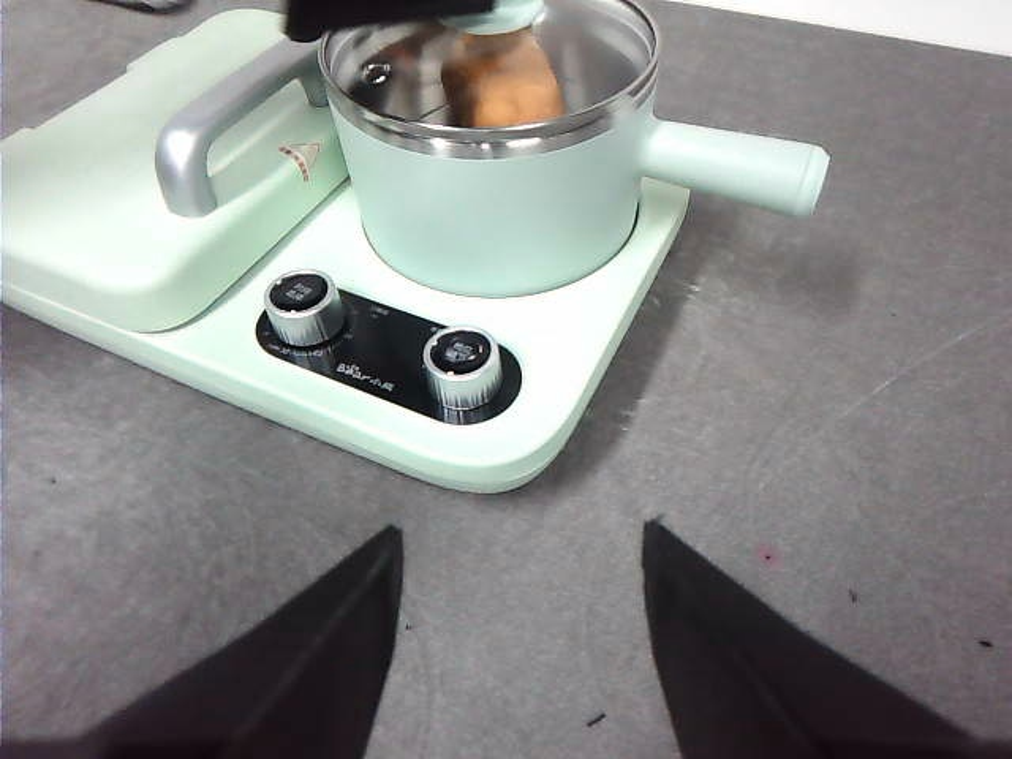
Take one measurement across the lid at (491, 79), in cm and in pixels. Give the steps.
True size ≈ 14.7 cm
Endpoints: (336, 101), (654, 57)
Apparent size = √((654 - 336)² + (101 - 57)²) = 321 px
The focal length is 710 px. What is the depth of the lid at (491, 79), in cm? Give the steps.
Depth = focal length × true size / apparent size = 710 × 14.7 / 321 = 32.5 cm
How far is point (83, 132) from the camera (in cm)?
40.2
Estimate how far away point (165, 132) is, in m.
0.33
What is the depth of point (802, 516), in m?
0.33
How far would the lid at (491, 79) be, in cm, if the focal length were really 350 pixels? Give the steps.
Depth = focal length × true size / apparent size = 350 × 14.7 / 321 = 16.0 cm
